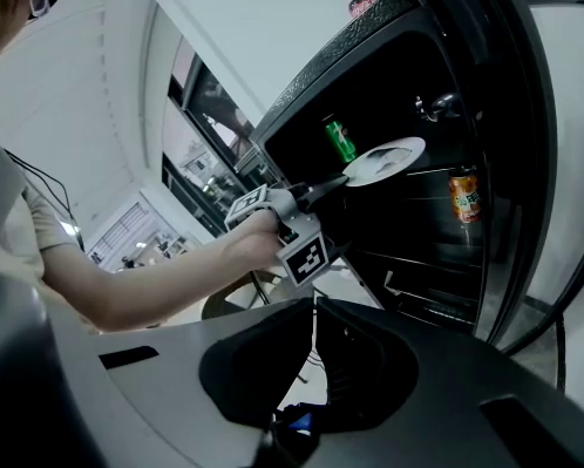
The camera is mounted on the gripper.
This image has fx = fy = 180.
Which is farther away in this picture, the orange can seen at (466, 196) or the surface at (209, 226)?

the surface at (209, 226)

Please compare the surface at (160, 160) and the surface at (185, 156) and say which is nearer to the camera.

the surface at (185, 156)

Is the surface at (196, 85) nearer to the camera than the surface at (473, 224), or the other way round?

the surface at (473, 224)

